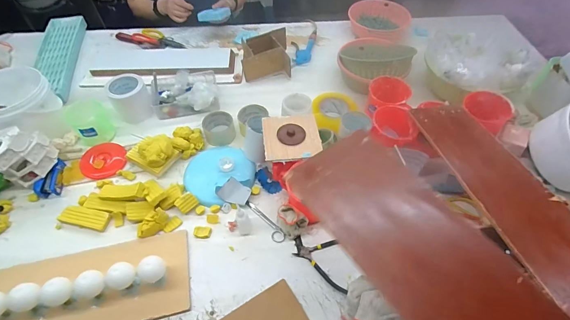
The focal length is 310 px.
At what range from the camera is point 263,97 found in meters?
1.032

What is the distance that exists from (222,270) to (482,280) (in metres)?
0.504

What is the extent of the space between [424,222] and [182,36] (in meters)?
1.145

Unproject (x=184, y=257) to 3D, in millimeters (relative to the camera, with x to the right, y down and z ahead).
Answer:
(-222, 217, 691)

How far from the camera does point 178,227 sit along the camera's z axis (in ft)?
2.428

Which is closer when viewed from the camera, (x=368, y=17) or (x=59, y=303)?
(x=59, y=303)

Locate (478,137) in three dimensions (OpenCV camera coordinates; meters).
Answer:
(0.445, -0.052, 0.704)

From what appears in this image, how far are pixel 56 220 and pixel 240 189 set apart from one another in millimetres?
441

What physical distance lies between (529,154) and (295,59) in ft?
2.511

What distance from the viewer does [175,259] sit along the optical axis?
68.8 cm

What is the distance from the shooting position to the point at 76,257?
70.0cm

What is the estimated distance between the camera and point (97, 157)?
851 millimetres

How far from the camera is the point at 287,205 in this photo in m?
0.688

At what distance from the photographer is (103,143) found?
0.884 metres

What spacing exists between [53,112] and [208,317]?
68.2 centimetres

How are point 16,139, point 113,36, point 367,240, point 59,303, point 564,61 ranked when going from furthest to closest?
point 113,36
point 564,61
point 16,139
point 59,303
point 367,240

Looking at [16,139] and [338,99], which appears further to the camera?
[338,99]

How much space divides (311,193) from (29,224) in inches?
29.27

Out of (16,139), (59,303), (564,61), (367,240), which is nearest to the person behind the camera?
(367,240)

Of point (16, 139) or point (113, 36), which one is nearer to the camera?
point (16, 139)

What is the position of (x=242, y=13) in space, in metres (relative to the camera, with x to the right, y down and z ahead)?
(-0.297, -1.020, 2.172)

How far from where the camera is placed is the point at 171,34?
1.213 m

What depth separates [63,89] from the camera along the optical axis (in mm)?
1028
